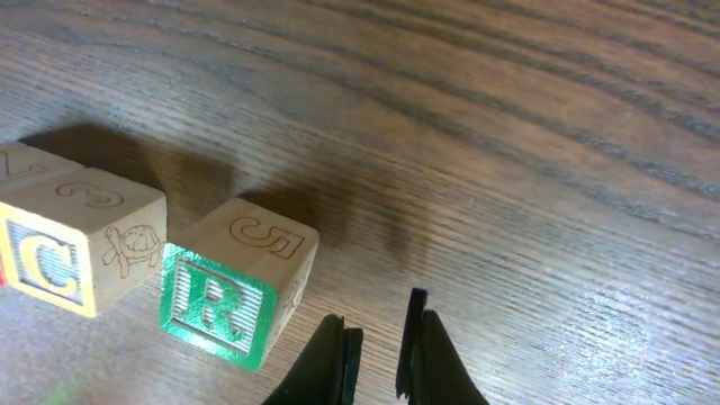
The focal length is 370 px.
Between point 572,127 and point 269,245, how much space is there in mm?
78

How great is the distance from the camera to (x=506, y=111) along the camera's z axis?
8.5 centimetres

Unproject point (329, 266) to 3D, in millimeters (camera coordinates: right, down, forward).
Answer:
(-9, 20, 114)

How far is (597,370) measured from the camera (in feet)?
0.348

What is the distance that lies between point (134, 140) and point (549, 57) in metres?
0.117

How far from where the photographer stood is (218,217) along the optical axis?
0.322 ft

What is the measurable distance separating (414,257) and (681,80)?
0.237ft

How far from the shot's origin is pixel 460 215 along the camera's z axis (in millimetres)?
98

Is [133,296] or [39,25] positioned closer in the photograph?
[39,25]

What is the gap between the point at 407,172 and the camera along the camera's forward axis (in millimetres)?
96

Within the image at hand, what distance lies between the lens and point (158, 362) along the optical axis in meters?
0.153

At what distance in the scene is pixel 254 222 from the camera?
0.102 meters

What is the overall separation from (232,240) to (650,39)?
103 millimetres

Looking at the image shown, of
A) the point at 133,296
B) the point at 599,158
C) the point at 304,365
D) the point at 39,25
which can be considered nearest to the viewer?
the point at 304,365

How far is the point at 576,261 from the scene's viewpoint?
0.312ft

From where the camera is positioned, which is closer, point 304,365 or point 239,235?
point 304,365

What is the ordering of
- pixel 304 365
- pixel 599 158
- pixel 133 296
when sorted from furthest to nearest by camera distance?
pixel 133 296 > pixel 599 158 > pixel 304 365

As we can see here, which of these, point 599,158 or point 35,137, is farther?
point 35,137

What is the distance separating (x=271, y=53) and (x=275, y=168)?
0.031m

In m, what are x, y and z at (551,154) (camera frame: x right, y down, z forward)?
(0.047, -0.011, 0.087)

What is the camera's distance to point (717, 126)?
0.077 metres

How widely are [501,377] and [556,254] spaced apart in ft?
0.152

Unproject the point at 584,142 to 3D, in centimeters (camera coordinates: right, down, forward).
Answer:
(5.3, -1.4, 8.4)
